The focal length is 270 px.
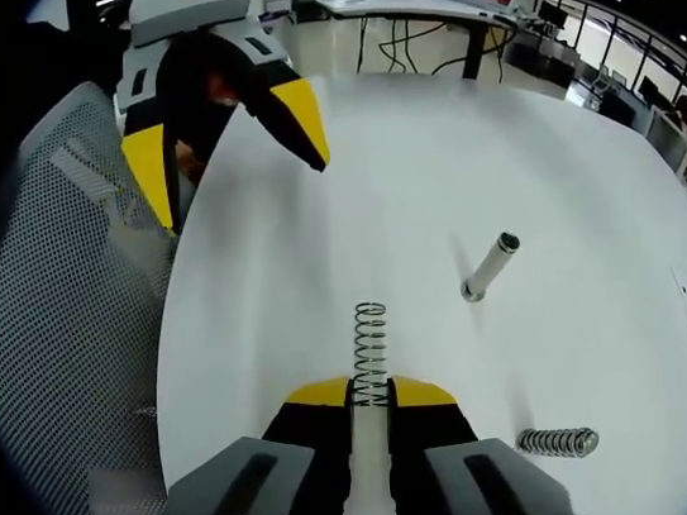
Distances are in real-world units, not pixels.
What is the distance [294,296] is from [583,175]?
0.38 meters

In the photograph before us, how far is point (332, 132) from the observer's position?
10.69 inches

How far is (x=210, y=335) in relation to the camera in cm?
15.5

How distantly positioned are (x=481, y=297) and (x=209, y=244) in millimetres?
205

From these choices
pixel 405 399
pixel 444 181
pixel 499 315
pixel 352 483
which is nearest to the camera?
pixel 405 399

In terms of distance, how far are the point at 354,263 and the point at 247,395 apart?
10.9 cm

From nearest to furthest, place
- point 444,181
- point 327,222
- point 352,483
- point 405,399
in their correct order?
point 405,399 → point 352,483 → point 327,222 → point 444,181

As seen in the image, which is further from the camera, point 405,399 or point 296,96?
point 296,96

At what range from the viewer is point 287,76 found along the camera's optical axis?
4.28 inches

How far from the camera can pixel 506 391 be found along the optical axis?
12.3cm

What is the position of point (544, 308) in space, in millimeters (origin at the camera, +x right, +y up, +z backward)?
(143, -36, -149)

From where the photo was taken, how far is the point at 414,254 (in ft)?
0.59

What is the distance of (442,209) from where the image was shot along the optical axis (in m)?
0.20

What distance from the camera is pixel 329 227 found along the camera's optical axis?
197 millimetres

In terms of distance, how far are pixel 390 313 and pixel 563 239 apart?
6.98 inches

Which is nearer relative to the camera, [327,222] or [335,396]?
[335,396]

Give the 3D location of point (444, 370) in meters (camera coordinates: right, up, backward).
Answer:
(0.057, -0.065, -0.136)

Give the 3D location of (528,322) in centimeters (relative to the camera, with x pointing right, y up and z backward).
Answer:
(12.4, -4.4, -14.5)

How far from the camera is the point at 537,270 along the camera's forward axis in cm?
16.6

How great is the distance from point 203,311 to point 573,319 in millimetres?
270

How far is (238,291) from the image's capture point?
0.17 meters

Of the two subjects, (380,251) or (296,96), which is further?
(380,251)
